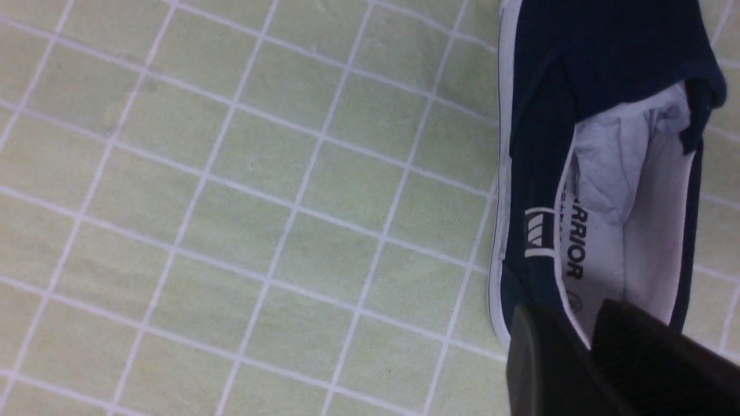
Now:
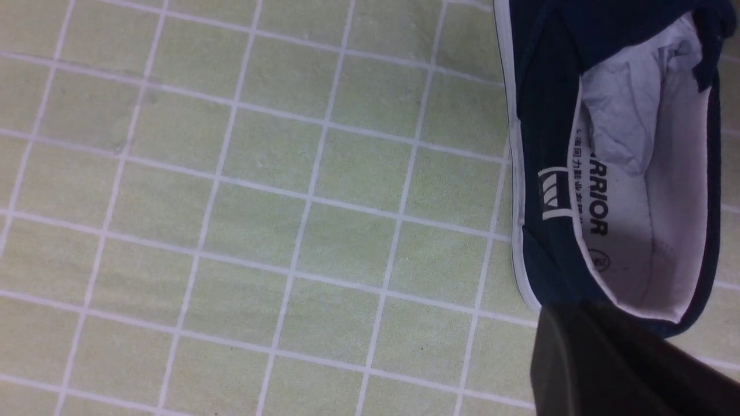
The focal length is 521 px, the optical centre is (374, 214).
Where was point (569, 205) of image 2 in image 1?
[552, 246]
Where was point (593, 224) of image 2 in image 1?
[569, 267]
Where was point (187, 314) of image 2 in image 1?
[155, 310]
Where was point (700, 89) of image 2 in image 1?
[685, 152]
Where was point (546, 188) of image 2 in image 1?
[531, 227]
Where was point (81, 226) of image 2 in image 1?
[57, 206]
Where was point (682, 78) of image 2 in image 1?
[668, 140]
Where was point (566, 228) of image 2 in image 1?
[547, 267]
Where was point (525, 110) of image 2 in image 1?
[518, 150]
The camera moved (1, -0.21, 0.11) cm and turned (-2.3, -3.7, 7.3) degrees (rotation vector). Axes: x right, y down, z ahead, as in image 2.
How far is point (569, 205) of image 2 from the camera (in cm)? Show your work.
In image 1: (552, 246)
Lens distortion: small
With the camera's turn undone = (552, 246) rotated by (2.3, 3.7, -7.3) degrees = (592, 200)
Parallax in x = 592 - 569 = 23 px
Pixels from centre = 592 - 374 = 218 px
Depth = (focal length × move right - pixels from centre × move ahead) / parallax = (521 × 1 - 218 × 0.11) / 23 = (521 - 23.98) / 23 = 497.02 / 23 = 21.6 cm
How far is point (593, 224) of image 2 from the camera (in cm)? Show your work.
In image 1: (569, 267)
Lens distortion: small
With the camera's turn undone = (569, 267) rotated by (2.3, 3.7, -7.3) degrees = (612, 219)
Parallax in x = 612 - 593 = 19 px
Pixels from centre = 612 - 374 = 238 px
Depth = (focal length × move right - pixels from centre × move ahead) / parallax = (521 × 1 - 238 × 0.11) / 19 = (521 - 26.18) / 19 = 494.82 / 19 = 26.0 cm
